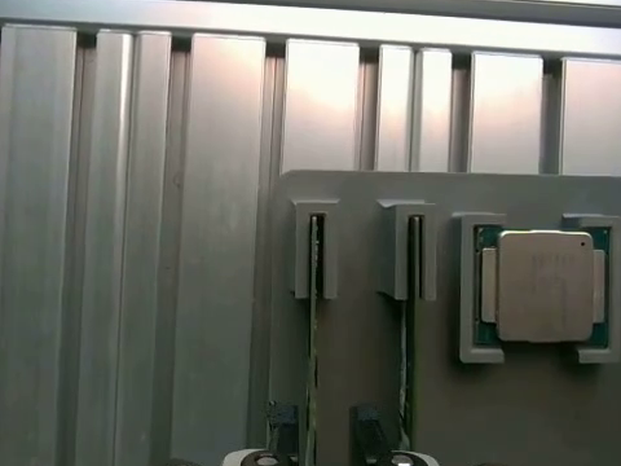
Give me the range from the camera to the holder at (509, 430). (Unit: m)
0.210 meters
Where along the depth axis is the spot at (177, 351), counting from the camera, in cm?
21.0 centimeters
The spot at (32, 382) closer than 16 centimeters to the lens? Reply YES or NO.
NO
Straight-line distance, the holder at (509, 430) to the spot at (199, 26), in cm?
21.1 centimeters
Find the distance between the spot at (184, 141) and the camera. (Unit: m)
0.214 meters
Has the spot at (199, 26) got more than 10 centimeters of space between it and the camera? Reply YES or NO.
YES
